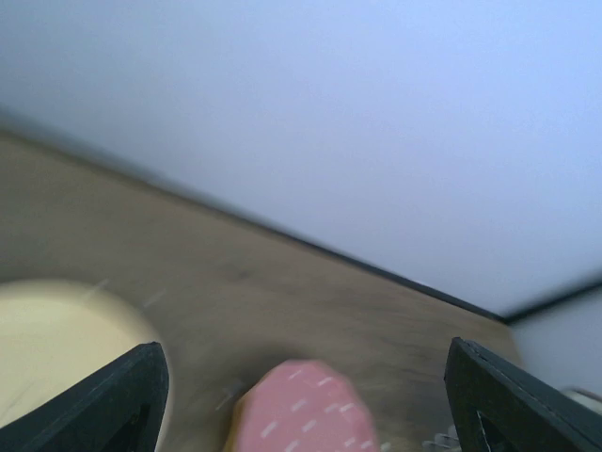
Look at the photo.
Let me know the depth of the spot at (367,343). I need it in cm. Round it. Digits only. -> 57
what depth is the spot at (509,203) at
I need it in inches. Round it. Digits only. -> 24
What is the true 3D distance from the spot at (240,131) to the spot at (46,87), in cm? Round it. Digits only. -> 23
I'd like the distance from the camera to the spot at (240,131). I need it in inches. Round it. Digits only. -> 19
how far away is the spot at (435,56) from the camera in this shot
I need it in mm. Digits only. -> 406
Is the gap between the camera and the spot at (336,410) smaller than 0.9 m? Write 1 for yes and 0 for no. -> 1
